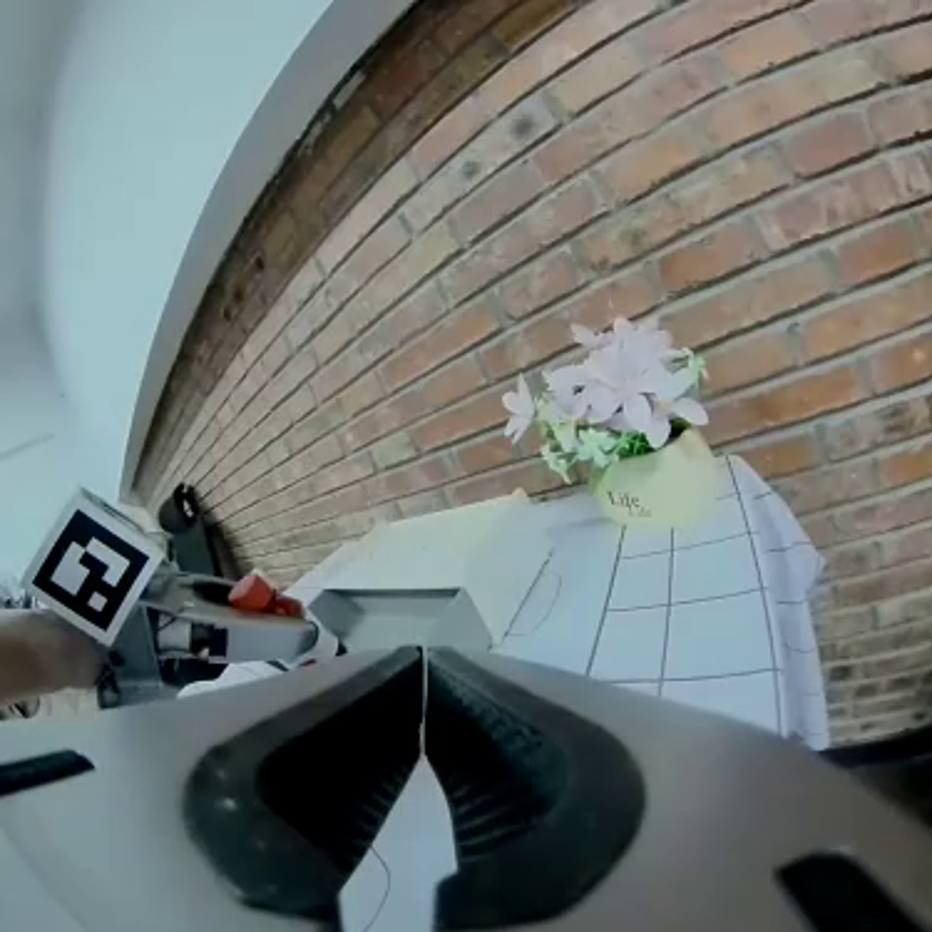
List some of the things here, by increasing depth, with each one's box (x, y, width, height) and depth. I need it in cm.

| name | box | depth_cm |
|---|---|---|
| white box | [22, 490, 145, 156] | 16.8 |
| red object | [229, 574, 47, 40] | 25.3 |
| white box | [311, 492, 238, 159] | 30.5 |
| yellow flower pot | [592, 427, 129, 102] | 30.6 |
| pink artificial flower | [502, 375, 35, 70] | 36.3 |

